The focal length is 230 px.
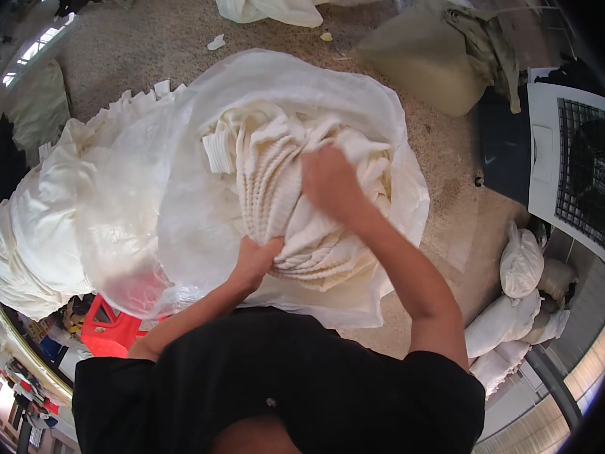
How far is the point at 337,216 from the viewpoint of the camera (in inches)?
12.16

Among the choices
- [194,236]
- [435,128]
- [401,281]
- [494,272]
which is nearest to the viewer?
[401,281]

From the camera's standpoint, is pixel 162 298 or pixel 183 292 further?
pixel 183 292

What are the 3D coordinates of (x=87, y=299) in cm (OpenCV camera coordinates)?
(-128.7, 44.8, 89.4)

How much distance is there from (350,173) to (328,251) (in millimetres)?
119

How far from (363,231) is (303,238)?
0.092 m

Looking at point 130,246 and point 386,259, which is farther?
point 130,246

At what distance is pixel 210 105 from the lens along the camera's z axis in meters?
0.394

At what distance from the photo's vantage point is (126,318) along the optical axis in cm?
70.8

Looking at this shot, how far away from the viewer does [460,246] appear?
1310mm

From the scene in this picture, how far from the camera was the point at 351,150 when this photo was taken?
371 millimetres

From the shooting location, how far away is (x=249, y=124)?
0.391 m

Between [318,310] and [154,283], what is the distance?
1.146 feet

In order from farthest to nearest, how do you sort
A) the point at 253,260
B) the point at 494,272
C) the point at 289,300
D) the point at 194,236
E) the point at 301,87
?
the point at 494,272
the point at 289,300
the point at 194,236
the point at 301,87
the point at 253,260

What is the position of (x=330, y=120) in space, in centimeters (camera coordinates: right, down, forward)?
(5.5, -19.6, 39.5)

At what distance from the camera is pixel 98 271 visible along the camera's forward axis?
309mm

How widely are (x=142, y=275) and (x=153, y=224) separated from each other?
4.72 inches

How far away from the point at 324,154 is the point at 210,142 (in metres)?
0.208

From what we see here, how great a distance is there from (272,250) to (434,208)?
1.201m

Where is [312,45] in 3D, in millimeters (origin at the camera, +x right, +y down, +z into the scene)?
(65, -778, 773)

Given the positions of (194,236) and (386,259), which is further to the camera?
(194,236)

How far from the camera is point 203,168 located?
41.0cm

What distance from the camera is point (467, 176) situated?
1.125 metres
